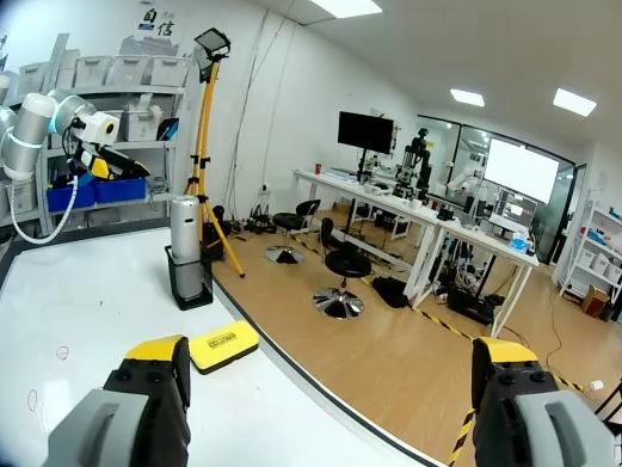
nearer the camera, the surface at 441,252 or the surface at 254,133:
The surface at 441,252.
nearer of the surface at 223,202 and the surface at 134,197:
The surface at 134,197.
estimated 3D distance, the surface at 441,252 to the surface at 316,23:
10 feet.
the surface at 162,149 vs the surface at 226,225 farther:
The surface at 226,225.
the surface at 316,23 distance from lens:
8 feet.
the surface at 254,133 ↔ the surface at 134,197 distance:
5 feet.
